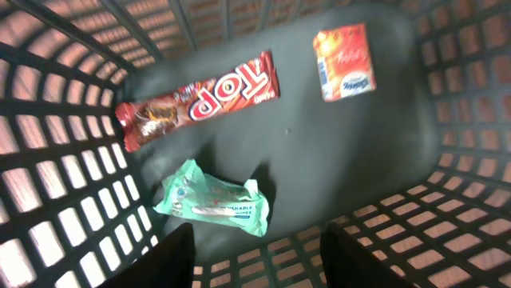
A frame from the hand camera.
Getting the fingertips onto the orange packet located at (x=341, y=47) requires moving 90 mm to the right, 43 mm up and 224 mm forward.
To line the gripper up with the pale green packet located at (x=203, y=198), it needs to move 54 mm to the left.
In camera coordinates, the pale green packet located at (x=203, y=198) has a depth of 262 mm.
